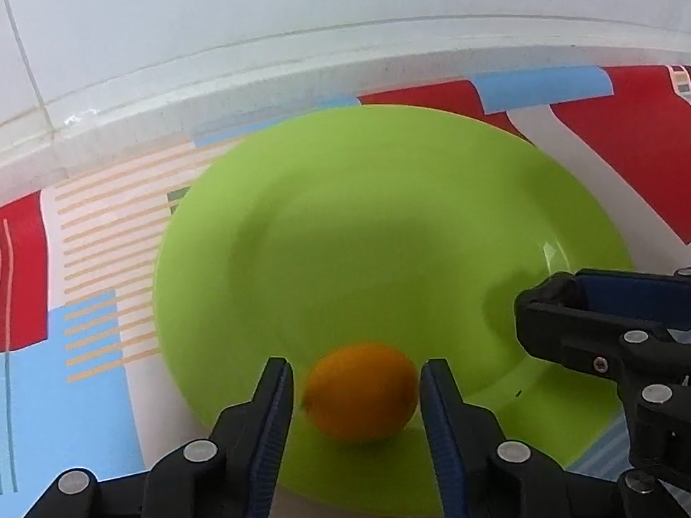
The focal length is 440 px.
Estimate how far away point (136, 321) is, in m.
0.18
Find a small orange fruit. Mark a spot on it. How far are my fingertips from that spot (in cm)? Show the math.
Where the fingertips would meet: pixel (355, 373), depth ≈ 13.1 cm
Small orange fruit: pixel (359, 394), depth ≈ 11.4 cm
Ahead = object depth - fingertip depth = 11.4 - 13.1 = -1.7 cm
Right of the fingertips ≈ 0.1 cm
Down from the fingertips ≈ 0.2 cm
Distance = sqrt(ahead^2 + right^2 + down^2) = sqrt((-1.7)^2 + 0.1^2 + 0.2^2) = 1.7 cm
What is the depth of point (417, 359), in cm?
16.8
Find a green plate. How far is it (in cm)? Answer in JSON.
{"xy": [398, 225], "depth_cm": 21.1}
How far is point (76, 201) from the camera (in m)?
0.21
